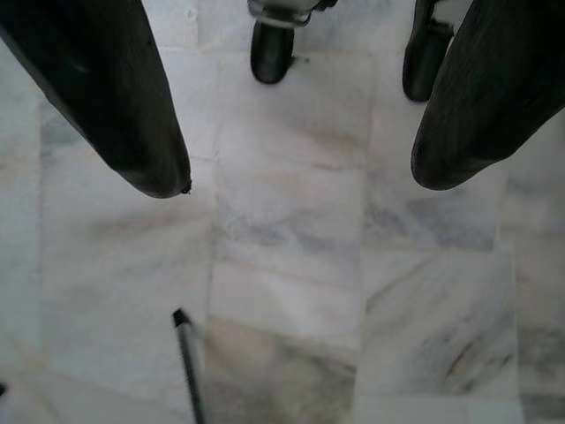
<question>Please tell me whether the point at (278,34) or the point at (301,367) is farther from the camera.</question>
<answer>the point at (301,367)</answer>
<question>Range to the point at (274,193)?</question>
<answer>0.667 m</answer>
<question>what is distance between the point at (278,34) and the point at (365,190)</question>
<answer>0.312 m</answer>
